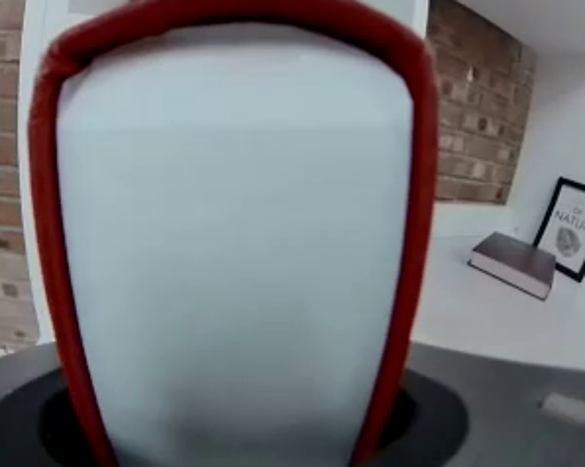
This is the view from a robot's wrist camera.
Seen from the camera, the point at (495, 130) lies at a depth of 0.751 m.
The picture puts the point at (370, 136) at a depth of 0.042 m.
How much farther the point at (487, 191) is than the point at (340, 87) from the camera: 0.794 m.
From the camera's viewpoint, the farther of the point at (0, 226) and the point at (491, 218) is the point at (491, 218).
